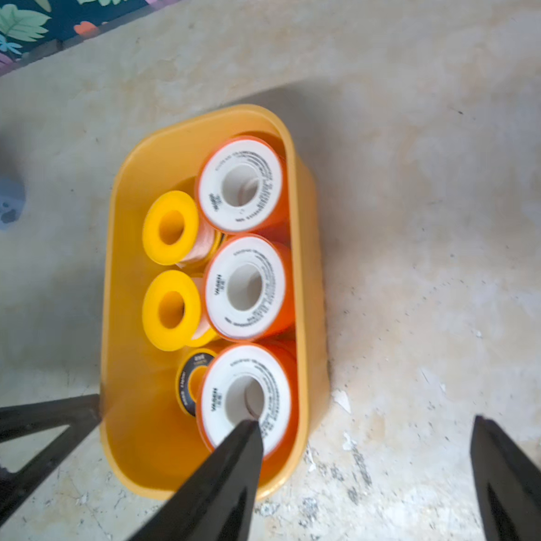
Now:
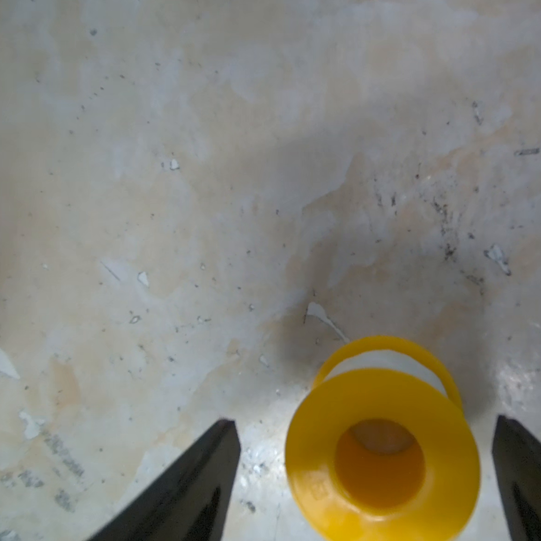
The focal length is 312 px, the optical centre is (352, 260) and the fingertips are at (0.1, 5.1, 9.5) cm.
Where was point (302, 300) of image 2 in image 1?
[539, 436]
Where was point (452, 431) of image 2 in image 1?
out of view
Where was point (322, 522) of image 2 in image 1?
out of view
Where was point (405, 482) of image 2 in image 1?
out of view
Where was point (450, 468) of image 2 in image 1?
out of view
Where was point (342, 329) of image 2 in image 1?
out of view
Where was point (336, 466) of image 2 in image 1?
out of view
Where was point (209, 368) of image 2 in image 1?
[468, 452]
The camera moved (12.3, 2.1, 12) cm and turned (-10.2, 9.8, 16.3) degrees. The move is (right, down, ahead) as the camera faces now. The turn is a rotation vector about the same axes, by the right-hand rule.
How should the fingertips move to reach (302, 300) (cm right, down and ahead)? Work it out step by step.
In image 1: (539, 436)
Lens distortion: small
Without the rotation = (539, 436) rotated by (10.2, -9.8, -16.3) degrees = (492, 315)
Shift in x = 492 − 302 = 190 px
Pixels from centre = 492 − 352 = 140 px
Depth = (focal length × move right − pixels from centre × move ahead) ÷ shift = (312 × 12.3 − 140 × 12) ÷ 190 = (3837.6 − 1680) ÷ 190 = 2157.6 ÷ 190 = 11.4 cm
Right of the camera = (x − centre x) × depth ÷ focal length = (302 − 352) × 11.4 ÷ 312 = -1.8 cm
Down from the camera = (y − centre y) × depth ÷ focal length = (300 − 260) × 11.4 ÷ 312 = 1.5 cm
Offset = (right, down, depth) − fingertips = (-1.8, 1.5, 11.4) − (0.1, 5.1, 9.5) = (-1.9, -3.6, 1.9) cm
Between the fingers? no
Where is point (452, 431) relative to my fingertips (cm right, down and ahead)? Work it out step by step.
In image 1: out of view, so can't triangulate
Depth ≈ 8.8 cm
Right of the camera ≈ 2.8 cm
Down from the camera ≈ 4.5 cm
Offset = (right, down, depth) − fingertips = (2.8, 4.5, 8.8) − (0.1, 5.1, 9.5) = (2.7, -0.6, -0.7) cm
Between the fingers? maybe
